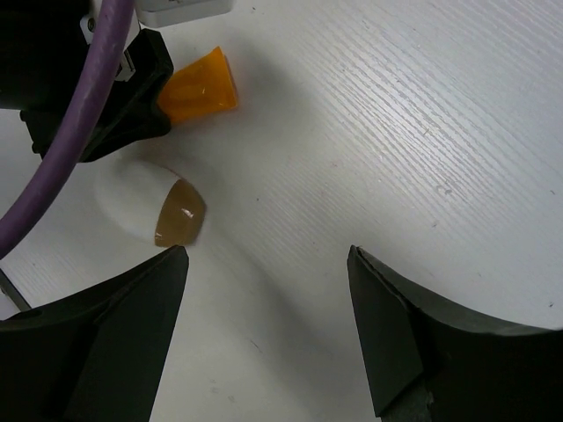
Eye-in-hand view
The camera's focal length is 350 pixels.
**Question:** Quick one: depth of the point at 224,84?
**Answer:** 25.1 cm

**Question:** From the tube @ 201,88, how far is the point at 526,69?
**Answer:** 21.1 cm

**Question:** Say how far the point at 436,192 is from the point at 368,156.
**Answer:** 5.0 cm

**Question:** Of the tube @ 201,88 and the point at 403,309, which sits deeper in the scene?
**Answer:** The tube @ 201,88

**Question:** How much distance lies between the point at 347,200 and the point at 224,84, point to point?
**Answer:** 12.2 cm

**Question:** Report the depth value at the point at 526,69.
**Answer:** 20.2 cm

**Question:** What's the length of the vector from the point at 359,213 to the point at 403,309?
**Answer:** 15.4 cm

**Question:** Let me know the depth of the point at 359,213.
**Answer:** 23.6 cm

